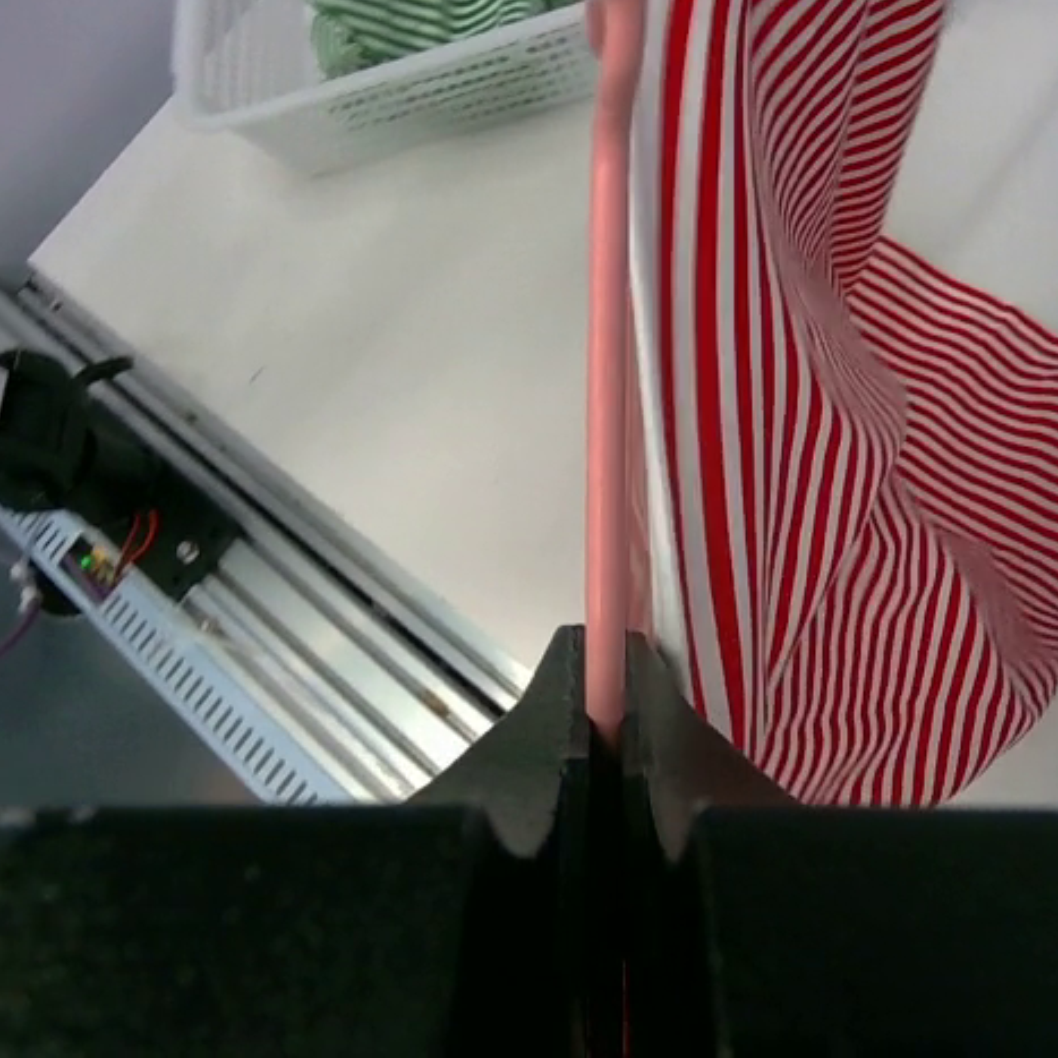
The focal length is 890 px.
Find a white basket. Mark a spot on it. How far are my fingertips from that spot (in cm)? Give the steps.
Where the fingertips would meet: at (605, 640), depth: about 14.9 cm
White basket: at (248, 71), depth: about 67.1 cm
Ahead = object depth - fingertip depth = 67.1 - 14.9 = 52.2 cm
Right of the fingertips: about -27.9 cm
Down from the fingertips: about -36.5 cm
Straight-line distance = sqrt(ahead^2 + right^2 + down^2) = sqrt(52.2^2 + (-27.9)^2 + (-36.5)^2) = 69.5 cm
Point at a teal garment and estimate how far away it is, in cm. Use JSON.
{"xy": [377, 16], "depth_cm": 59.3}
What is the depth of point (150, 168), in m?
0.75
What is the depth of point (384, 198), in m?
0.67
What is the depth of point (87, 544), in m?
0.64
